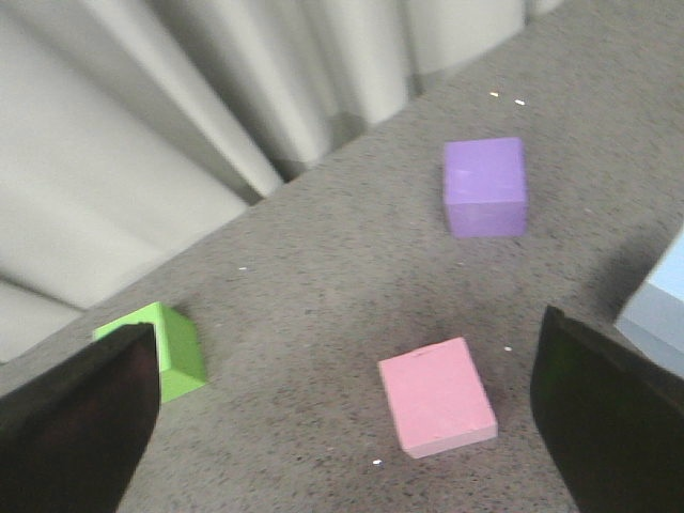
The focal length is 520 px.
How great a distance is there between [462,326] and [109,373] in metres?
0.37

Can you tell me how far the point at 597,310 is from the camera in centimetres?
40.2

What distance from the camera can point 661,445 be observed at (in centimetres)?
6.8

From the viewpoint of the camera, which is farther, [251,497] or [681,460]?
[251,497]

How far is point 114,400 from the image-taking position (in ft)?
0.27

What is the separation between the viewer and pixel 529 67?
0.53 meters

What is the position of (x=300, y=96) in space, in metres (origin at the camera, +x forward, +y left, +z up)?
(0.483, 0.039, 0.125)

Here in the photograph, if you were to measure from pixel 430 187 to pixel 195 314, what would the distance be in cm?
25.0

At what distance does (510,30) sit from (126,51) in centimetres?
37.7

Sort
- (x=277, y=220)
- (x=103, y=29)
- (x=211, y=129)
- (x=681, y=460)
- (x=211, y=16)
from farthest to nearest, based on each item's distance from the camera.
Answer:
(x=277, y=220)
(x=211, y=129)
(x=211, y=16)
(x=103, y=29)
(x=681, y=460)

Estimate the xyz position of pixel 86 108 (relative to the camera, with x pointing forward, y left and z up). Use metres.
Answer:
(0.371, 0.180, 0.087)

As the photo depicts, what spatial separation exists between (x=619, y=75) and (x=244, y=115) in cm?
35.2

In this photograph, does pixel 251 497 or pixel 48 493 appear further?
pixel 251 497

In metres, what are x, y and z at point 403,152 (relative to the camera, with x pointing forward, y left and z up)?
(0.514, -0.059, 0.079)

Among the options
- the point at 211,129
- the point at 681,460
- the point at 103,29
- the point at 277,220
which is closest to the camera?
the point at 681,460

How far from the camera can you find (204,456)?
0.43m

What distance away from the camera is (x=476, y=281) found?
436 mm

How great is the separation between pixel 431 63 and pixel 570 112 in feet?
0.49

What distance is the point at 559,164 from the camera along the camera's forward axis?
18.41 inches

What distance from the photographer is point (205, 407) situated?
44.6cm

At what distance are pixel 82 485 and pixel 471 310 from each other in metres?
0.38

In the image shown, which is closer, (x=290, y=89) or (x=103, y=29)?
(x=103, y=29)

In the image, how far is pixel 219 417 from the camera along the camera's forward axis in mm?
439
